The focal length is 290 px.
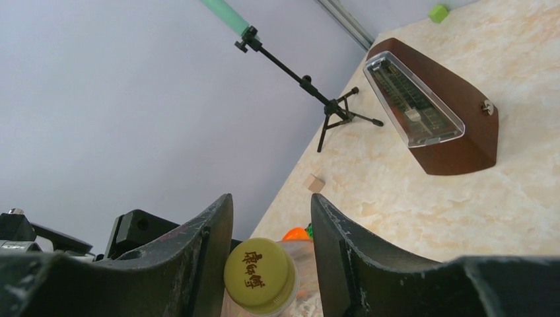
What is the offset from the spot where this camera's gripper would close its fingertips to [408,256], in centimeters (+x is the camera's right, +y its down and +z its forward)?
(3.7, 0.4, -7.6)

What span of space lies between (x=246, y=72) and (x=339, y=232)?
2.367ft

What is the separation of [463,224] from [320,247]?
31.7 centimetres

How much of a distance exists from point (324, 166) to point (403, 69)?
1.224 ft

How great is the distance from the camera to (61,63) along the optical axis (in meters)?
0.613

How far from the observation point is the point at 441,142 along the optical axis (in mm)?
363

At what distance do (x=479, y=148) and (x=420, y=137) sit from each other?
0.223ft

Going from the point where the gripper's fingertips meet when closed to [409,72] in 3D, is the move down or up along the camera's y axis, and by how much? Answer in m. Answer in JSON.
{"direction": "up", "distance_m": 0.120}

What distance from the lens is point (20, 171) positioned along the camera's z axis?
2.022ft

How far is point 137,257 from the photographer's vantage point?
70 millimetres

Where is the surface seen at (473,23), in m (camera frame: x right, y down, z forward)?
(0.362, -0.256, 0.527)

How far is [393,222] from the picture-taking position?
17.13 inches

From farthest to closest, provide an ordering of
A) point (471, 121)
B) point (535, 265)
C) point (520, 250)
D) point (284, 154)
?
point (284, 154) > point (471, 121) > point (520, 250) > point (535, 265)

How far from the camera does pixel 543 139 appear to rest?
0.329m

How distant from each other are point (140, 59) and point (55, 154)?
11.30 inches

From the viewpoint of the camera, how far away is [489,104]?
1.223ft

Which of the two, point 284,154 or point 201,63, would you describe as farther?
point 284,154

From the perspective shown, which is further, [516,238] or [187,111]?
[187,111]

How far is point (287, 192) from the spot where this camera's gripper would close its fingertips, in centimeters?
59.9

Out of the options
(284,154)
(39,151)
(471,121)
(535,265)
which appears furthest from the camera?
(284,154)

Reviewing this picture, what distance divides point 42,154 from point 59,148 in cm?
3.6

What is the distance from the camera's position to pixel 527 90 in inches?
14.80

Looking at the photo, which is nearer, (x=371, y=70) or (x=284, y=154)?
(x=371, y=70)

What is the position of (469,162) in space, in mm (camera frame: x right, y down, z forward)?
(245, 3, 367)

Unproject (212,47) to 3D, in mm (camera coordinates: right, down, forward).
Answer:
(-170, -286, 719)

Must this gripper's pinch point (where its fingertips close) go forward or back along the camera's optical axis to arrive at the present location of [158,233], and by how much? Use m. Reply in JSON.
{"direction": "forward", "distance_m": 0.031}

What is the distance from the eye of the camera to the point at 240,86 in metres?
0.758
